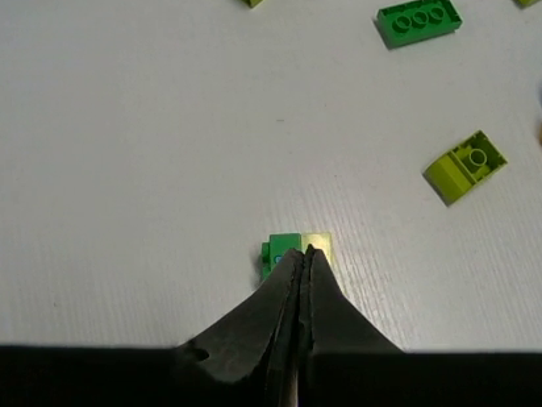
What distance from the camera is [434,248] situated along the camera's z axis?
1.158ft

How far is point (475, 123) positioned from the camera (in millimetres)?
390

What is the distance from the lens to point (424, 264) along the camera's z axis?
0.349 m

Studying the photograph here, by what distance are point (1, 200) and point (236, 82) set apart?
17.7 centimetres

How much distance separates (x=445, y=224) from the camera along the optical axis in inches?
14.15

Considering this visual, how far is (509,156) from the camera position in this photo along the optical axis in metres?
0.381

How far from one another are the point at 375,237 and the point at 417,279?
1.60 inches

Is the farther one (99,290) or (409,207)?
(409,207)

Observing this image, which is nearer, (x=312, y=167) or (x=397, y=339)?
(x=397, y=339)

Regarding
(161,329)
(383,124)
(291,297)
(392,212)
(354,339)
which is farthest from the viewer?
(383,124)

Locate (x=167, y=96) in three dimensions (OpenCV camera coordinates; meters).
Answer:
(-0.074, -0.077, 0.385)

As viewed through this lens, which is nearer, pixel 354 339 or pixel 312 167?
pixel 354 339

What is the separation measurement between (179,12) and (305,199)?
0.596 feet

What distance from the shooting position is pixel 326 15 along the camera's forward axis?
1.371ft

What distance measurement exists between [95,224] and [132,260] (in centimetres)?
3.5

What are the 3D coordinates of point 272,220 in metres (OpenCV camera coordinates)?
(0.002, 0.012, 0.355)

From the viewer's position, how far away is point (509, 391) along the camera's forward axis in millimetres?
31

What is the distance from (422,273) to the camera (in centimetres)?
34.6

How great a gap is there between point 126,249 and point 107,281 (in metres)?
0.023

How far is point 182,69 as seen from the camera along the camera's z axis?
39.3 centimetres

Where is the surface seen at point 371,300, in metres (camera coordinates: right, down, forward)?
(0.067, 0.065, 0.339)

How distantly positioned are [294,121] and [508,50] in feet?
0.651

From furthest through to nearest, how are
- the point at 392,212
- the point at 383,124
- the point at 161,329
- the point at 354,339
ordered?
the point at 383,124 > the point at 392,212 > the point at 161,329 > the point at 354,339
